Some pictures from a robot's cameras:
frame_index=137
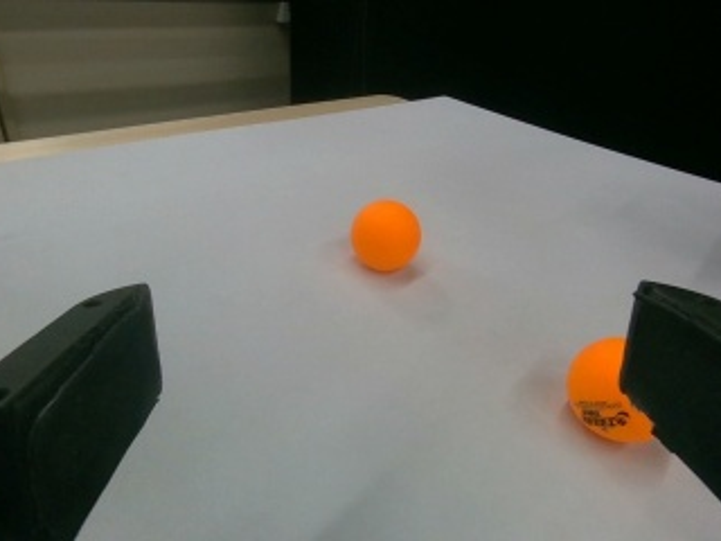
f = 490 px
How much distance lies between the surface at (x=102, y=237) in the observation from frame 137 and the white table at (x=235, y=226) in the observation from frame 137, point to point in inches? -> About 3.0 inches.
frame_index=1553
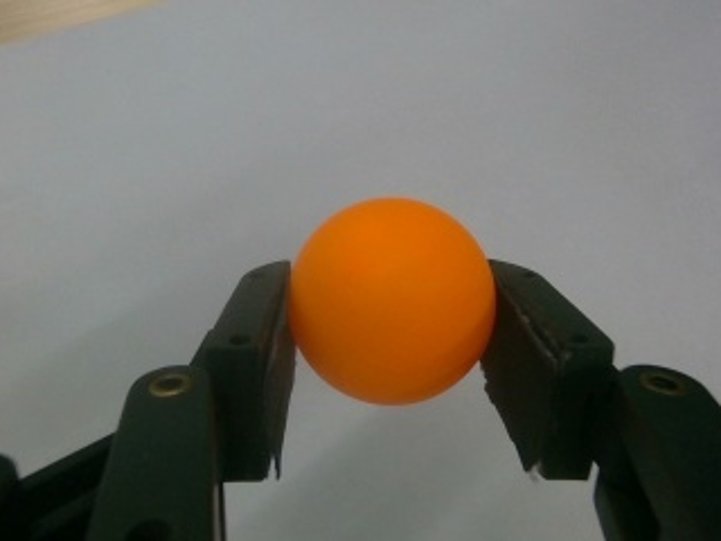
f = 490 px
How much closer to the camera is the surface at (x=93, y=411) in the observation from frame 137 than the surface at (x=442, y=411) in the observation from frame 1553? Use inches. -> 4.8 inches.
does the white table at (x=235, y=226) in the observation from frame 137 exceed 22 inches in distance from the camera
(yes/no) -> No.
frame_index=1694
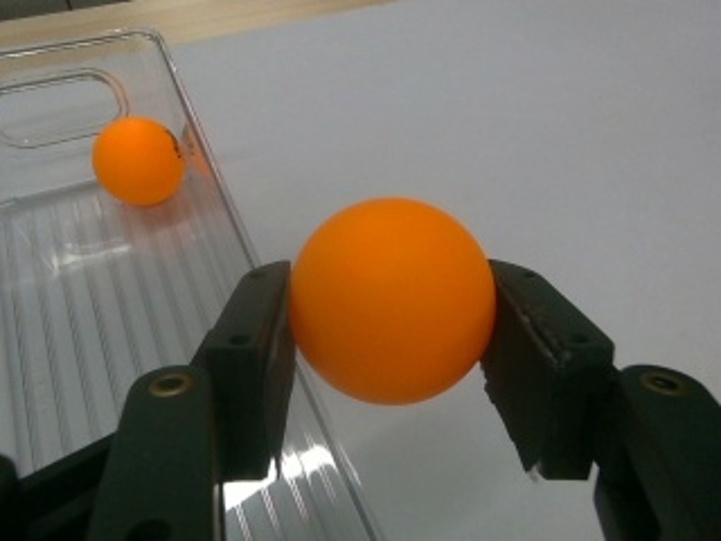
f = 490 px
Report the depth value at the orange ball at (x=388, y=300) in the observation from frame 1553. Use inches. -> About 2.8 inches.
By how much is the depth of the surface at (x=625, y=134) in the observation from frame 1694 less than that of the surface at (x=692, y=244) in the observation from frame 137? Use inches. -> 2.0 inches.
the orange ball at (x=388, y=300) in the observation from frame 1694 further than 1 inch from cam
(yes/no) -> Yes.
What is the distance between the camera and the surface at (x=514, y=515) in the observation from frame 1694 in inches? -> About 7.1 inches.
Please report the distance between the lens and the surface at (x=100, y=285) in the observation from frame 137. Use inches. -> About 9.5 inches.
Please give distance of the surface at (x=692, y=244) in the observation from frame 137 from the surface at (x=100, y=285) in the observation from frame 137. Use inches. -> About 15.5 inches.
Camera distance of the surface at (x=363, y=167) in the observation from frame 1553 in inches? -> About 9.9 inches.
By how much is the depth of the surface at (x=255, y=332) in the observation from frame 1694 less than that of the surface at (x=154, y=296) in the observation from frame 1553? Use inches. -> 5.1 inches.
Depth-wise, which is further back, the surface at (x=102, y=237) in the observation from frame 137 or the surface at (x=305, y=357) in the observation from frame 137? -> The surface at (x=102, y=237) in the observation from frame 137.
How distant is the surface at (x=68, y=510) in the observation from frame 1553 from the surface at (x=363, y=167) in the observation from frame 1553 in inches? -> About 8.4 inches.
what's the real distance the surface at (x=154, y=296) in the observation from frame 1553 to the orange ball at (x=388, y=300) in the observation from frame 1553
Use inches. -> About 6.2 inches.
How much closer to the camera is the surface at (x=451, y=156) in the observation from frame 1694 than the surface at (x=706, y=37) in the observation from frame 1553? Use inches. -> 2.9 inches.
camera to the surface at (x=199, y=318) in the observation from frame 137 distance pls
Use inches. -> About 9.0 inches.
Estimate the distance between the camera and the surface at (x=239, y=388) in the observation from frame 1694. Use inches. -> About 2.7 inches.
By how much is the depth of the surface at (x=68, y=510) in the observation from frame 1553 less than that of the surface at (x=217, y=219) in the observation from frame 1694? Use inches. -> 7.2 inches.
